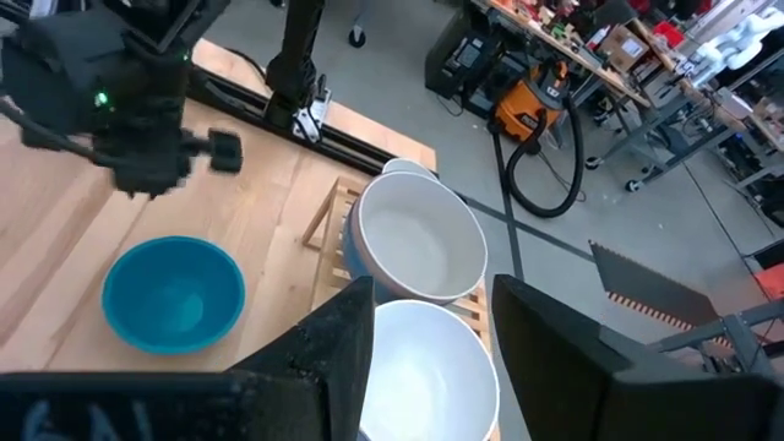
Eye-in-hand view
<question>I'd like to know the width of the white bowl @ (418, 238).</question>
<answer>16.8 cm.</answer>
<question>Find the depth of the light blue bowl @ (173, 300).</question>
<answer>52.9 cm.</answer>
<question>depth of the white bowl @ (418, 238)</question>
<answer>52.8 cm.</answer>
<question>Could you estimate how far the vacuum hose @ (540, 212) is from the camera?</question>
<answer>272.6 cm.</answer>
